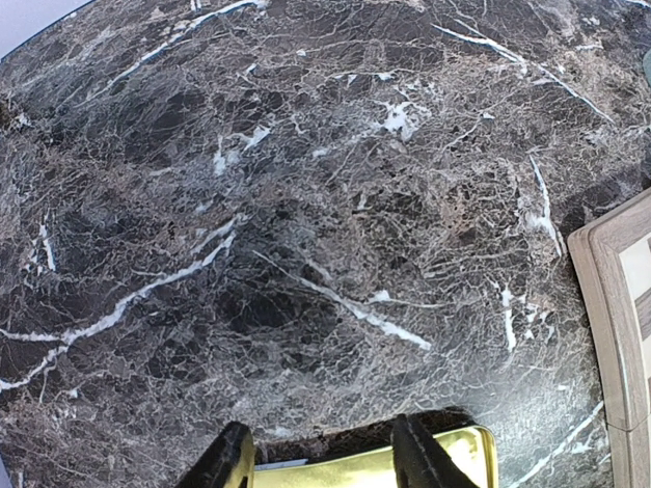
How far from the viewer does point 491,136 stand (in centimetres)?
21.5

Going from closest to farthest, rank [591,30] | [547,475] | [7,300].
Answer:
[547,475]
[7,300]
[591,30]

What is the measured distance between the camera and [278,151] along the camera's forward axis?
0.706ft

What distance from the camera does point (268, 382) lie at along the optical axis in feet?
0.635

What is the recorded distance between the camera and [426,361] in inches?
7.62

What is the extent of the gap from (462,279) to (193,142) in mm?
190

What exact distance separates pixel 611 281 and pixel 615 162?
0.366ft

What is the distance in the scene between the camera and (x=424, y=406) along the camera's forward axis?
0.189m

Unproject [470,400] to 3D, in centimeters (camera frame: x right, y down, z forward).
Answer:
(8.8, 9.4, 18.9)

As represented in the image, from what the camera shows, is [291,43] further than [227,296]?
Yes

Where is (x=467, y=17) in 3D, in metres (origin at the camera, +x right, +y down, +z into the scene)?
(0.116, -0.182, 0.232)

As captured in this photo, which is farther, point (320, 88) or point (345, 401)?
point (320, 88)

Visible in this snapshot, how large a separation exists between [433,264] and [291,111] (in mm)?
130

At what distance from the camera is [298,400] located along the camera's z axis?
192mm

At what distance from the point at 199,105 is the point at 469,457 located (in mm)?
289

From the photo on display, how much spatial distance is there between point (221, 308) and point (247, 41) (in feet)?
0.624

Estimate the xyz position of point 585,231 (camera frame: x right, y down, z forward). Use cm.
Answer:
(16.0, -0.8, 18.0)

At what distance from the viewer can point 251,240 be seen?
20.7 centimetres

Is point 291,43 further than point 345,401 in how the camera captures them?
Yes

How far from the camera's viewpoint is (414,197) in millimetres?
209

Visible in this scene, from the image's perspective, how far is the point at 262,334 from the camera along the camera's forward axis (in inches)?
7.79

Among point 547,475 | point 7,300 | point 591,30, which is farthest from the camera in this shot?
point 591,30

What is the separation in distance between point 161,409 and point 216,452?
5.97 inches
